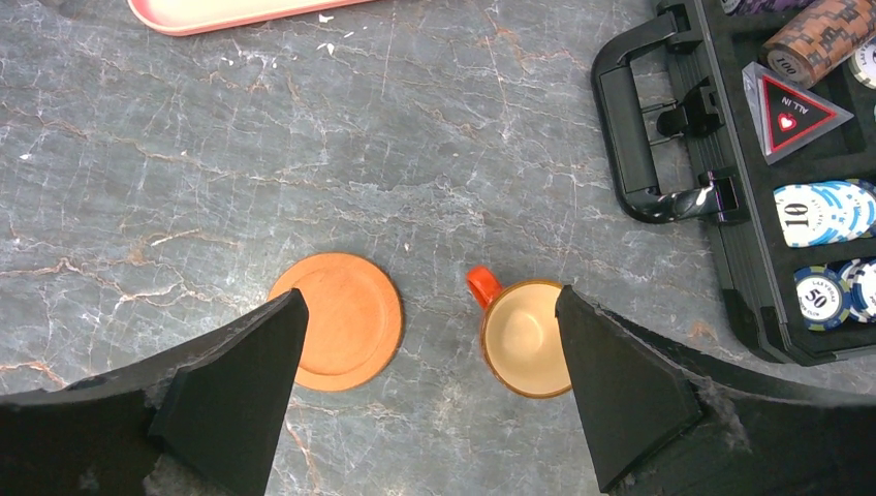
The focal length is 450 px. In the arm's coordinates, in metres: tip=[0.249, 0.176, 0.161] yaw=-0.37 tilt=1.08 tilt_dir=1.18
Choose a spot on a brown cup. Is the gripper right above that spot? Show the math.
Brown cup: pixel (521, 346)
Going straight down, the gripper lands at: (422, 317)
Offset right in the image ~ 0.054 m
Offset up in the image ~ -0.017 m
Image right, in the arm's axes = (cos(yaw), sin(yaw)) = (cos(-0.37), sin(-0.37)) = (0.932, -0.362)
Image up, in the arm's axes = (-sin(yaw), cos(yaw)) = (0.362, 0.932)
Move = offset right * image right + offset up * image up = 0.054 * (0.932, -0.362) + (-0.017) * (0.362, 0.932) = (0.044, -0.035) m
Goal = tip + move = (0.249, 0.176) + (0.044, -0.035) = (0.293, 0.141) m
Length of the move = sqrt(0.044**2 + (-0.035)**2) = 0.056 m
Lined up (within 0.02 m)? 0.056 >= 0.02, so no
